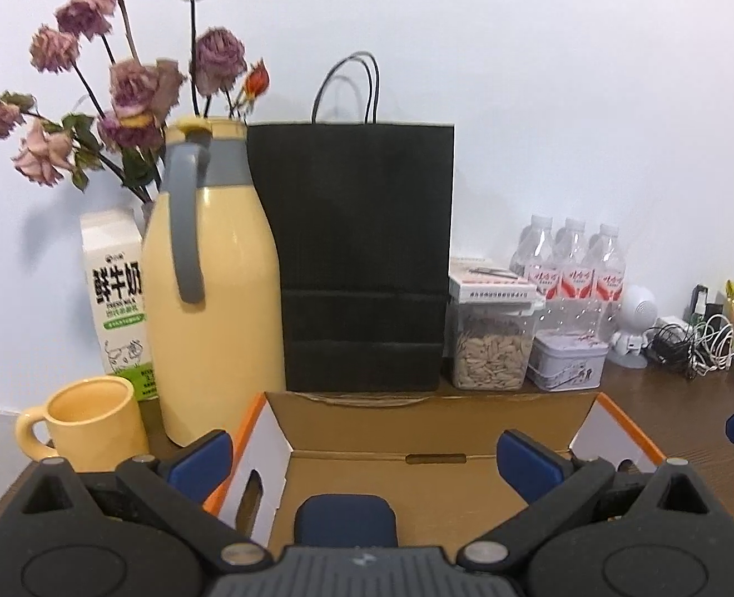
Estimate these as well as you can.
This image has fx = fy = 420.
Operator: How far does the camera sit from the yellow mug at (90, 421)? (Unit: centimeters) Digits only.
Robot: 27.6
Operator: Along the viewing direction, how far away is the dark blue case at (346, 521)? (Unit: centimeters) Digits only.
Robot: 25.9
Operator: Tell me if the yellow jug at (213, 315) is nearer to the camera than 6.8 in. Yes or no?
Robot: No.
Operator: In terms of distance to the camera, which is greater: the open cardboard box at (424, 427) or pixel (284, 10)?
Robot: pixel (284, 10)
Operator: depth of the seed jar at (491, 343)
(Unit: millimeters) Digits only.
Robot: 497
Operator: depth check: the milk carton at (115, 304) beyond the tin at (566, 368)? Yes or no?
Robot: No.
